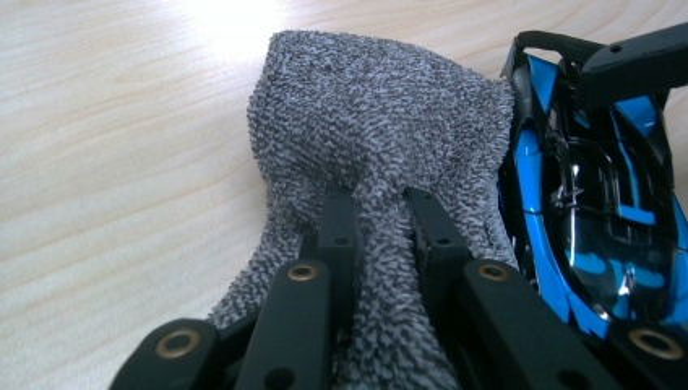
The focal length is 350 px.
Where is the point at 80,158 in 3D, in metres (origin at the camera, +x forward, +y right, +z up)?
(0.127, -0.096, 0.013)

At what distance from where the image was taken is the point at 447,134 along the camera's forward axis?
0.104 m

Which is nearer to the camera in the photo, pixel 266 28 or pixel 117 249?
pixel 117 249

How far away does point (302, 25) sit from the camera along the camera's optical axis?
0.598 feet

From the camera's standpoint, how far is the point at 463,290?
0.066 meters

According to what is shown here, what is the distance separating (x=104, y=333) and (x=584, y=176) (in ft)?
0.516

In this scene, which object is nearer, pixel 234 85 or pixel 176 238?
pixel 176 238

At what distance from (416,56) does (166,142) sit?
99 mm

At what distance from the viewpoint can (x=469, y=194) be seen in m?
0.096

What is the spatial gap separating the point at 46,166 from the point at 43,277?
4.1 cm

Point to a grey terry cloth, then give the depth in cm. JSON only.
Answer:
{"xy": [382, 138], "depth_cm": 9.1}

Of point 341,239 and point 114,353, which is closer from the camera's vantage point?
point 341,239

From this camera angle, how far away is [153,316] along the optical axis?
0.106 m

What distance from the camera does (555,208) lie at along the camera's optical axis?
11.4 cm

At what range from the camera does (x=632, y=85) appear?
0.382 ft

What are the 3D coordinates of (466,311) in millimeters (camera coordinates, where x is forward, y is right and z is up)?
(64, 22, -21)

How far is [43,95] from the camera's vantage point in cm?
13.8

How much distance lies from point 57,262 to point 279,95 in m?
0.088
